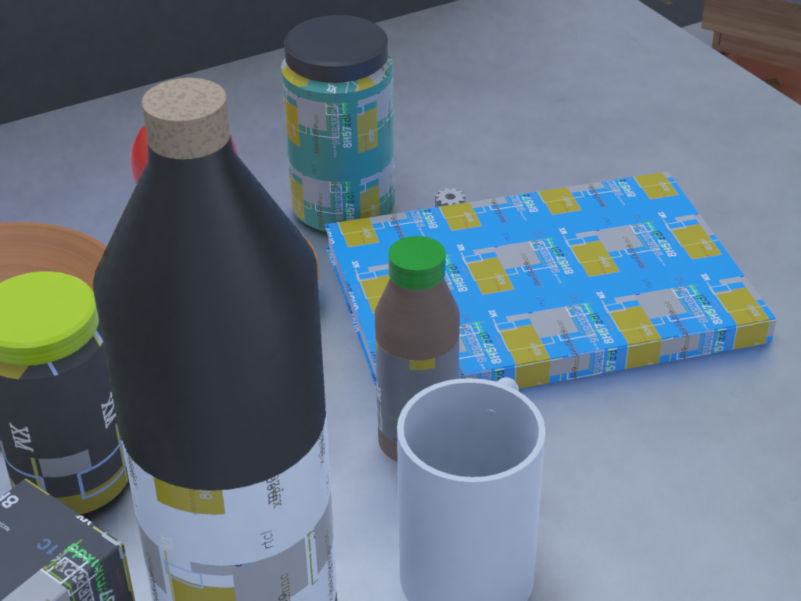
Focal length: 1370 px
How far is the bottle at (413, 332) from me, looking through this camera? Tell me briefly. -> Seen from the camera, the bottle at (413, 332) lies at a depth of 72.1 cm.
Compute the norm of the vector from the bottle at (413, 332) to the mug at (466, 514). Tell me briefly. -> Going straight from the bottle at (413, 332) to the mug at (466, 514) covers 11.9 cm.
More than 130 cm between the camera and the mug at (466, 514)? Reply YES or NO. -> NO.
Has the jar at (57, 392) got more than 100 cm of space between it and the camera? Reply YES or NO. -> NO.
Please determine how far apart point (692, 300) and the jar at (57, 392) are. Tell me briefly. -> A straight line from point (692, 300) to the jar at (57, 392) would be 39.9 cm long.
